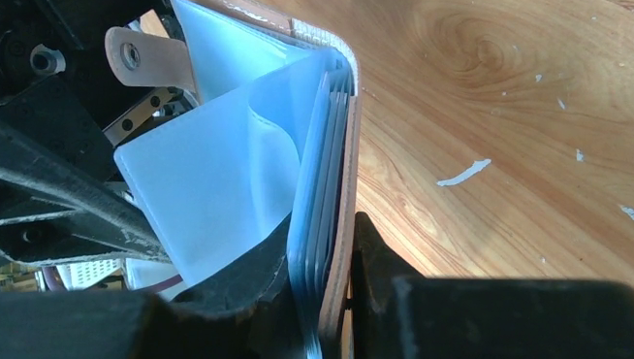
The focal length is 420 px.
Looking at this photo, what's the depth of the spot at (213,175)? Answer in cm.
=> 12.9 cm.
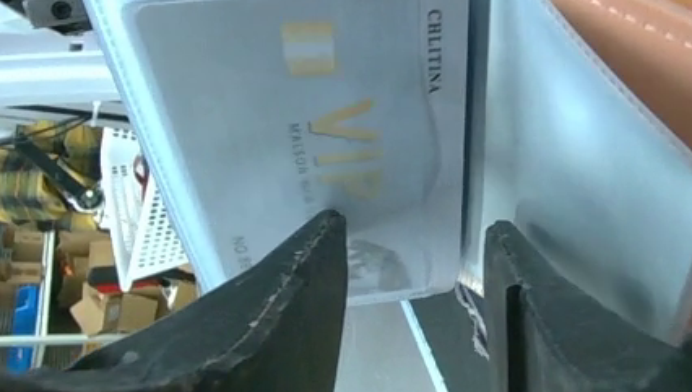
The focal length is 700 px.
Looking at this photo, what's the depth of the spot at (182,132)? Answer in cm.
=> 12.7 cm.
